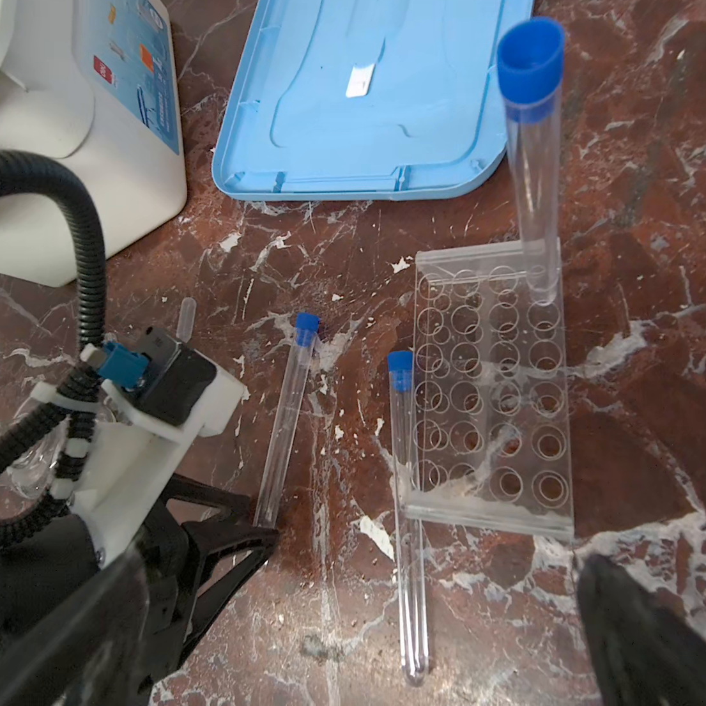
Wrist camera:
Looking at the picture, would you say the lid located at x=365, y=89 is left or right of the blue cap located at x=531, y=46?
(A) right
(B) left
B
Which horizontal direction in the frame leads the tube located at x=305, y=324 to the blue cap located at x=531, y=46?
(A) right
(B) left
A
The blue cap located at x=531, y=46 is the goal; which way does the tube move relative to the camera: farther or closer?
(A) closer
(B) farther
A
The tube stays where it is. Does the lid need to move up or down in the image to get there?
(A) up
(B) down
B
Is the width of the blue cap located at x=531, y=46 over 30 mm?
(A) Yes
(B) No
B
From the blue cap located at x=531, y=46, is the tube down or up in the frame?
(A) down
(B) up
A
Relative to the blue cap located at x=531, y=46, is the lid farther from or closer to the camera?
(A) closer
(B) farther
B
